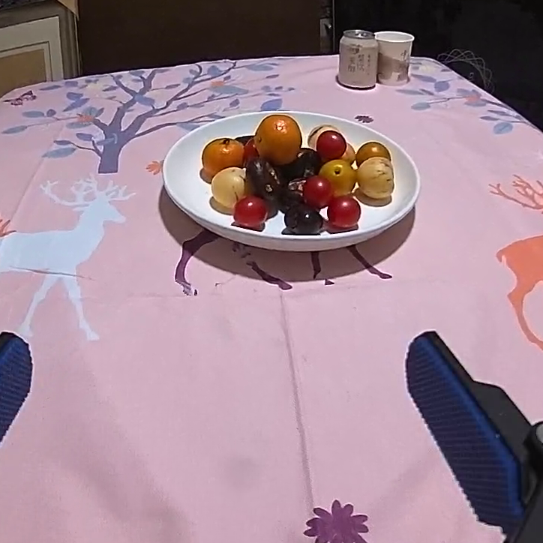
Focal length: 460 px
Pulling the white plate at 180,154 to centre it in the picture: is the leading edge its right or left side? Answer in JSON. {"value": "right"}
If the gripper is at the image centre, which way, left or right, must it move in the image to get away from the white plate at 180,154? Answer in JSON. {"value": "right"}
